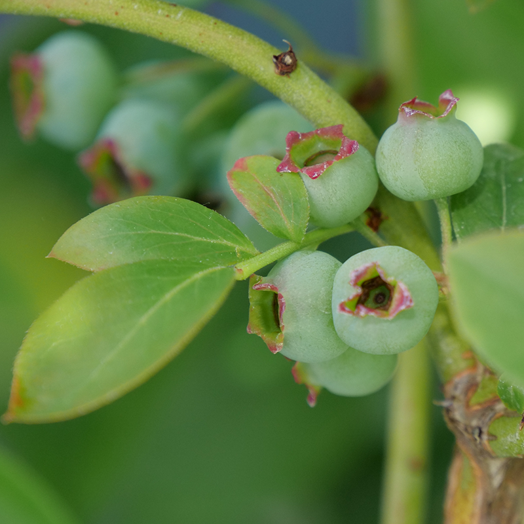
depth from camera for the blue-green berry located at 63,88
Options: 10 cm | 7 cm | 5 cm

10 cm

depth from camera for the unripe green blueberry located at 257,142
Options: 5 cm | 3 cm | 8 cm

8 cm

depth from camera for the surface at 99,165
Options: 9 cm | 18 cm

9 cm

depth from camera for the blueberry cluster located at 109,114
Options: 19 cm | 10 cm | 5 cm

10 cm

depth from camera for the surface at 267,79
Options: 11 cm | 6 cm | 18 cm

6 cm

depth from camera for the surface at 488,110
Options: 20 cm | 11 cm | 65 cm | 36 cm

11 cm

Compute the depth of the surface at 172,382 in camera coordinates.
Options: 33 cm | 20 cm | 13 cm

13 cm

